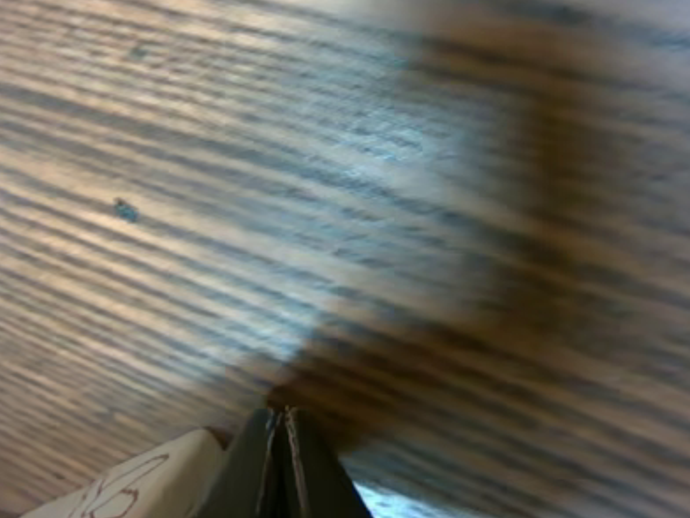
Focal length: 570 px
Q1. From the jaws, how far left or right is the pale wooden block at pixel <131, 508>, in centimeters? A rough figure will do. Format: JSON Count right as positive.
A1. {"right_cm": -2}

